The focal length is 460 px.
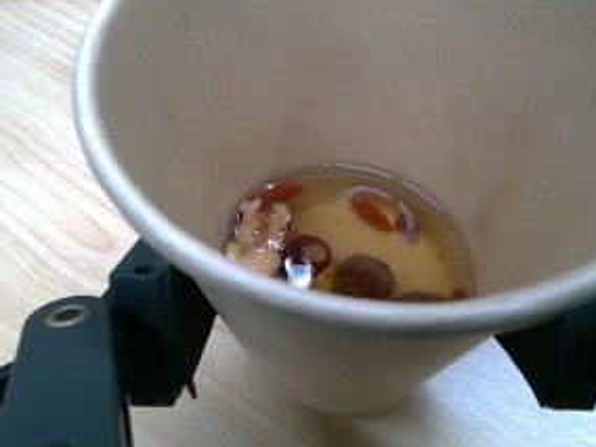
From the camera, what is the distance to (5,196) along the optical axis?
16.4 cm

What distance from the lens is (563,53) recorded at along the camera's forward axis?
7.5 centimetres

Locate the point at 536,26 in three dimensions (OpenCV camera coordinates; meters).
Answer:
(0.042, -0.034, 0.077)

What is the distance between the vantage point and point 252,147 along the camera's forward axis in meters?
0.109

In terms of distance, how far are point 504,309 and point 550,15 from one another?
58mm

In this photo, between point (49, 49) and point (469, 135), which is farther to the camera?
point (49, 49)

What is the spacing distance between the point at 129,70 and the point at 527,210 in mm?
74

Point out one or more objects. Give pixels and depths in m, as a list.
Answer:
- paper cup [391, 89]: 0.102 m

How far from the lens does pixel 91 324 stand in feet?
0.215

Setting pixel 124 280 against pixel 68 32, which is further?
pixel 68 32

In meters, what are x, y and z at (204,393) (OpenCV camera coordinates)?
(-0.025, 0.046, 0.125)

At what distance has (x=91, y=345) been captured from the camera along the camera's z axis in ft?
0.203

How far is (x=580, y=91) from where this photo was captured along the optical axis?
0.074 m

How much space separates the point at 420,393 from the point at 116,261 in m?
0.101

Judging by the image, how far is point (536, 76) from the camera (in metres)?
0.081

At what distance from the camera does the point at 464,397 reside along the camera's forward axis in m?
0.123

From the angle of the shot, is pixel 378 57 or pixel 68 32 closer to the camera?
pixel 378 57
